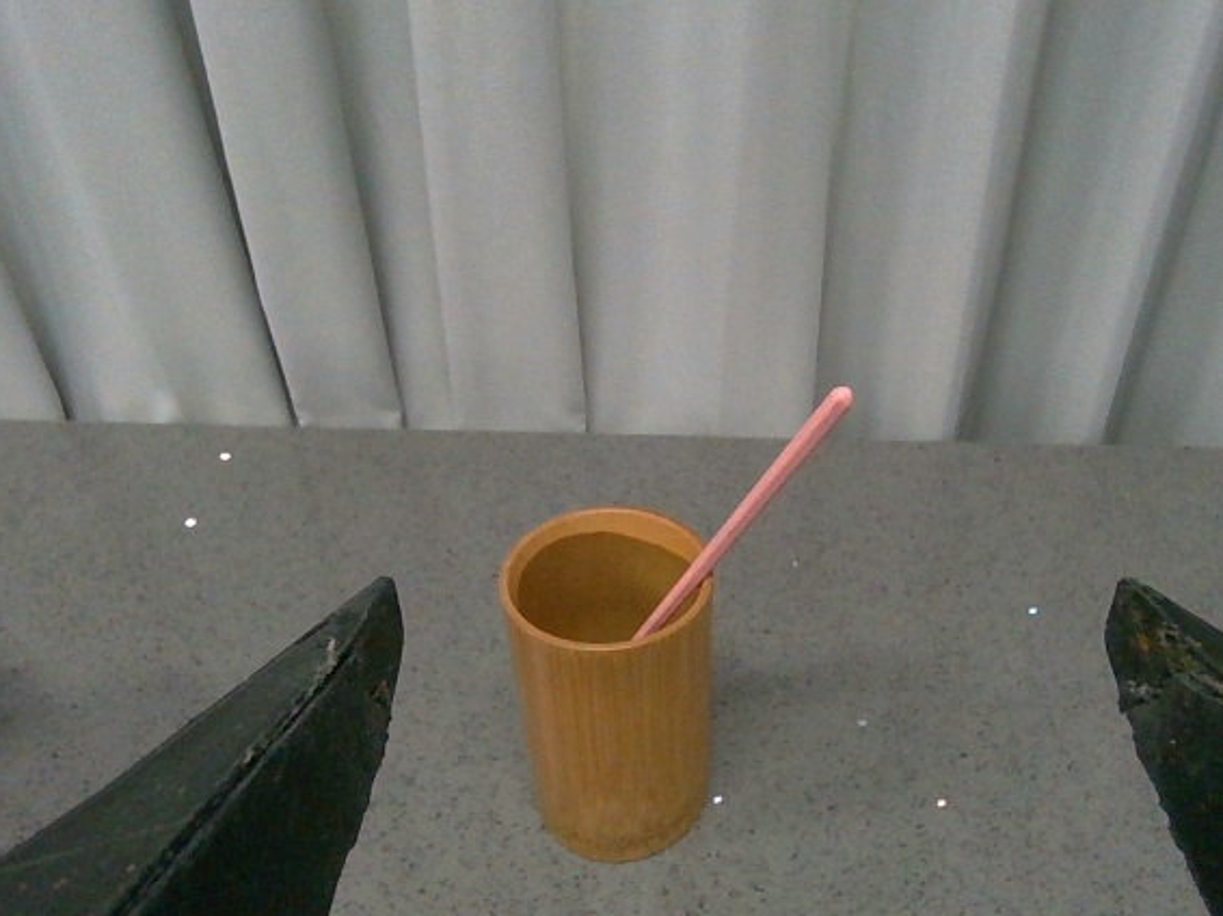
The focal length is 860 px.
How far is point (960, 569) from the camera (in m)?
0.511
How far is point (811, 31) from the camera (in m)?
0.499
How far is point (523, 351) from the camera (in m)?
0.602
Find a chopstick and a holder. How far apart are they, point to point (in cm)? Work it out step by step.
Chopstick: at (750, 510), depth ~ 30.0 cm
Holder: at (606, 685), depth ~ 30.0 cm
Difference in the image plane ~ 7.9 cm
Depth difference = 30.0 - 30.0 = 0.0 cm
Straight-line distance = sqrt(difference in the image plane**2 + depth difference**2) = sqrt(7.9**2 + 0.0**2) = 7.9 cm
